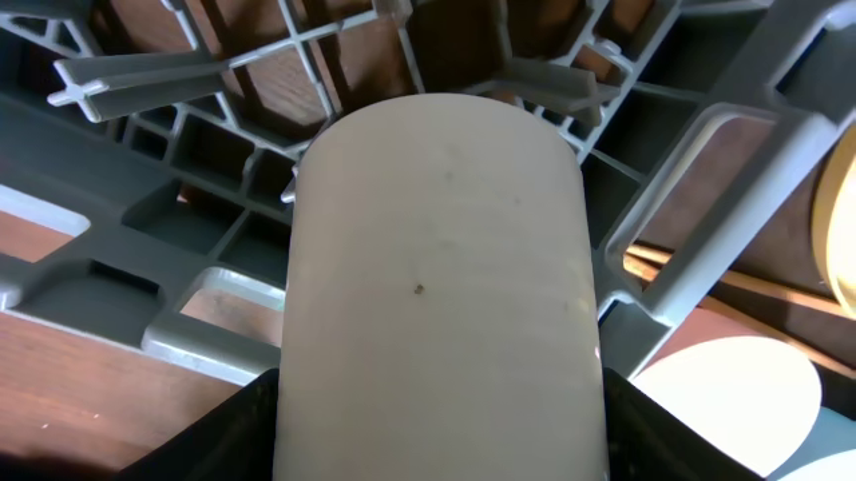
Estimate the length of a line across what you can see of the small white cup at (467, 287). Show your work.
Real size ~ 5.8 cm
Edge pixels: (286, 287), (593, 287)
Size in pixels = 593 - 286 = 307 px
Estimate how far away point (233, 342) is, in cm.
13.1
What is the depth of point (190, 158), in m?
0.187
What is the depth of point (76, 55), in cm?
15.6
